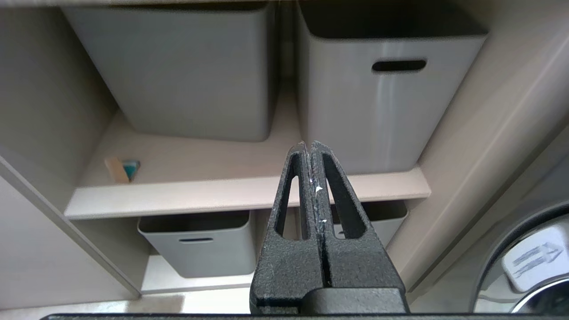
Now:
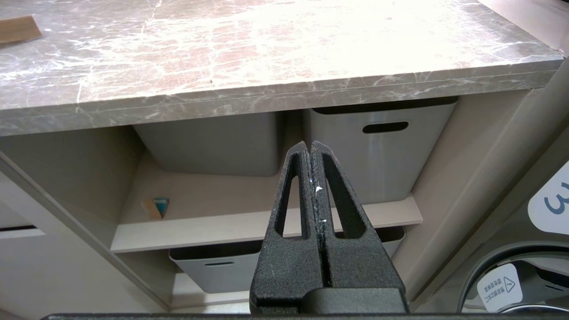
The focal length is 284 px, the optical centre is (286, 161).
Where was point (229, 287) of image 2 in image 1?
[208, 269]
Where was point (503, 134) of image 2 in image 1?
[552, 64]
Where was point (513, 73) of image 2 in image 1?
out of view
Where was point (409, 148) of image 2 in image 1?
[424, 99]
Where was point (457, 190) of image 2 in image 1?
[478, 150]
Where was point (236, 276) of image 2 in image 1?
[216, 256]
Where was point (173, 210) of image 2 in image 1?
[144, 174]
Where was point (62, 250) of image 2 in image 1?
[0, 211]
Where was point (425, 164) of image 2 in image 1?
[438, 126]
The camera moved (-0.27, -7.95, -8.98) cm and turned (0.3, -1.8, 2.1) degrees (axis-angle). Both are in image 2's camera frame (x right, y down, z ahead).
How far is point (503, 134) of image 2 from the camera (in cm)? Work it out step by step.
In image 1: (552, 64)
Lens distortion: too large to triangulate
Estimated depth ≈ 39.0 cm
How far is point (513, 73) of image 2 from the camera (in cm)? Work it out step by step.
In image 1: out of view, so can't triangulate
Estimated depth ≈ 30.9 cm
